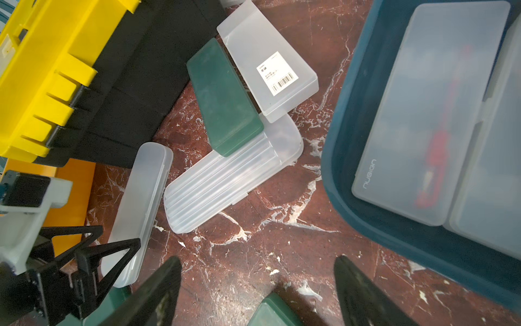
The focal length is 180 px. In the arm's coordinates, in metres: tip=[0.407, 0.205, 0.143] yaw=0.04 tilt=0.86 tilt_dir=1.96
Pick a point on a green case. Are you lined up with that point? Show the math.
Green case: pixel (270, 310)
Spot straight below the gripper: (299, 245)
Error right in the picture ≈ -0.027 m
Error up in the picture ≈ -0.055 m
Picture right, in the arm's axes = (cos(yaw), sin(yaw)) = (cos(0.04), sin(0.04)) = (0.999, 0.040)
Picture up, in the arm's axes = (-sin(yaw), cos(yaw)) = (-0.040, 0.999)
Move = error right · picture right + error up · picture up = -0.027 · (0.999, 0.040) + (-0.055) · (-0.040, 0.999) = (-0.025, -0.056) m
Goal = tip + move = (0.407, 0.205) + (-0.025, -0.056) = (0.382, 0.149) m
Length of the move = √((-0.025)² + (-0.056)²) = 0.061 m
Lined up (within 0.02 m)? 0.061 ≥ 0.02, so no
